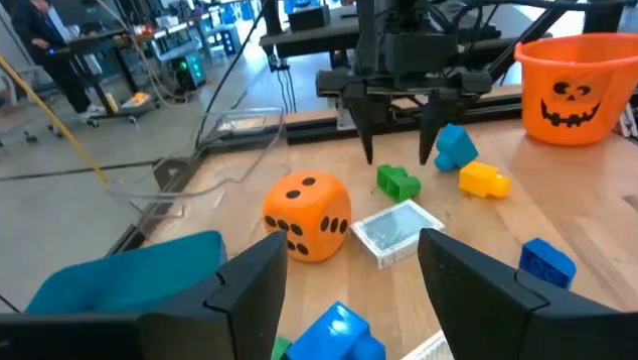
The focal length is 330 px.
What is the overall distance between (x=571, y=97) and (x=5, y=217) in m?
3.406

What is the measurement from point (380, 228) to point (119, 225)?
2205mm

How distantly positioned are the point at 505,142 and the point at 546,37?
0.185 m

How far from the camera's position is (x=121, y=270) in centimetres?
35.4

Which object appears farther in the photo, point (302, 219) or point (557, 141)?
point (557, 141)

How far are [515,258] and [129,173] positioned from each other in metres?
2.943

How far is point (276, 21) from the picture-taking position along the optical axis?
3.294 feet

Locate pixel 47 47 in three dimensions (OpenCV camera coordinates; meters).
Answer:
(-2.869, -1.394, 3.445)

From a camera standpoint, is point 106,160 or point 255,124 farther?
point 106,160

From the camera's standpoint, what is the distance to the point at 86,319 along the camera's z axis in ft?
0.116

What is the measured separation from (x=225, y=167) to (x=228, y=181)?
0.847ft

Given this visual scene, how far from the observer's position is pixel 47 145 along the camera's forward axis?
3764 mm

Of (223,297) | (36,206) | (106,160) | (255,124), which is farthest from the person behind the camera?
(106,160)

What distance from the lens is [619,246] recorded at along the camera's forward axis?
12.79 inches

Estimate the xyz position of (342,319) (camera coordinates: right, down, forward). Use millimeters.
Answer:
(20, 119, 277)

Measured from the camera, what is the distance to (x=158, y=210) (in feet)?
1.261

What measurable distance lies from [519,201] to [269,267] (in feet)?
1.380

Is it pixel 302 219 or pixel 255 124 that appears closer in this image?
pixel 302 219

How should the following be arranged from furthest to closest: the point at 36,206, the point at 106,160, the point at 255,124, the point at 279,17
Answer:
the point at 106,160
the point at 36,206
the point at 279,17
the point at 255,124

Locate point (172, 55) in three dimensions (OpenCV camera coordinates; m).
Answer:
(-1.962, -1.658, 4.366)

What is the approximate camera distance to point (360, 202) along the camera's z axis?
18.29 inches

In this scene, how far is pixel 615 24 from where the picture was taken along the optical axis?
1.642 ft

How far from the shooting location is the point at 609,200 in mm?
381
